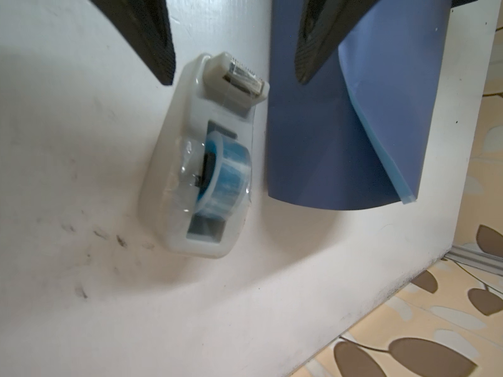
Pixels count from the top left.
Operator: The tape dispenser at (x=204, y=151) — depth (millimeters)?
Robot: ~118 millimeters
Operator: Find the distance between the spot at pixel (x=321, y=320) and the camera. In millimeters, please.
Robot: ~302 millimeters
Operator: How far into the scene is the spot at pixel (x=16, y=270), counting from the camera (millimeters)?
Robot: ~108 millimeters
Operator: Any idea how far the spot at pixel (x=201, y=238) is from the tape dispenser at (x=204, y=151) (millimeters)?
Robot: ~46 millimeters
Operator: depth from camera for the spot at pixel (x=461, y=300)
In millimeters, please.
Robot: ~485 millimeters
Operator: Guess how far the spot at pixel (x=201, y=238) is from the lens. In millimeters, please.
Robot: ~118 millimeters
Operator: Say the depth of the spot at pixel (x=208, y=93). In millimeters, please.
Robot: ~129 millimeters
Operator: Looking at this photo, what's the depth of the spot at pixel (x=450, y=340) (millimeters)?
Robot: ~386 millimeters
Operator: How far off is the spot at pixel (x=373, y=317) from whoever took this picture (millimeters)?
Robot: ~425 millimeters
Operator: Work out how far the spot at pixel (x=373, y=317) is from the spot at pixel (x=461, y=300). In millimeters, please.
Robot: ~222 millimeters
